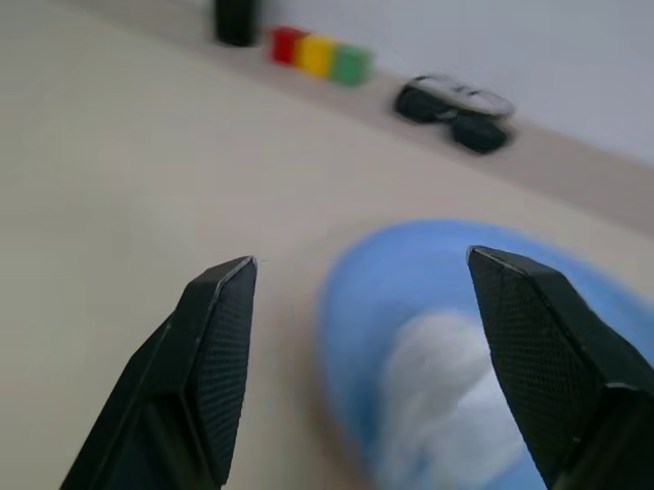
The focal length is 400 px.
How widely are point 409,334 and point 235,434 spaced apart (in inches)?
5.09

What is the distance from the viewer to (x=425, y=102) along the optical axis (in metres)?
0.468

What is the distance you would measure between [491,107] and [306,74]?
246 millimetres

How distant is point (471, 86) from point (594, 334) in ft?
1.852

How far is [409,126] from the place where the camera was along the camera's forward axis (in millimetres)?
457

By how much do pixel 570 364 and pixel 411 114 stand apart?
0.446m

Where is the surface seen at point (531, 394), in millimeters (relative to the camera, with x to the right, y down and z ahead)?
(38, 28, 74)

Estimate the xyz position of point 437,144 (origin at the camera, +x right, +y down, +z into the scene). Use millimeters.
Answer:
(122, -106, 433)

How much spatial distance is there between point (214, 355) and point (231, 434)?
19mm

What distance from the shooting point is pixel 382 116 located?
460 millimetres

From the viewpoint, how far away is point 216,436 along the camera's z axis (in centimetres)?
6.8

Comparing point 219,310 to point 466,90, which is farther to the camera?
point 466,90

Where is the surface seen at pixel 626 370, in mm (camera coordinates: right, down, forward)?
(44, 19, 58)

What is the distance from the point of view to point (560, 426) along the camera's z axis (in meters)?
0.066

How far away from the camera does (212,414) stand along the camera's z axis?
0.066m

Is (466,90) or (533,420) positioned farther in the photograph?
(466,90)

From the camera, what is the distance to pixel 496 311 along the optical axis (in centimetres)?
8.8

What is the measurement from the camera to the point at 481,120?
44.5 cm

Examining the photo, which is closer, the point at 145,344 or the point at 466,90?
the point at 145,344

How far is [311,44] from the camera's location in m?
0.509

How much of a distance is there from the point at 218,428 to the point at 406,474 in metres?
0.102
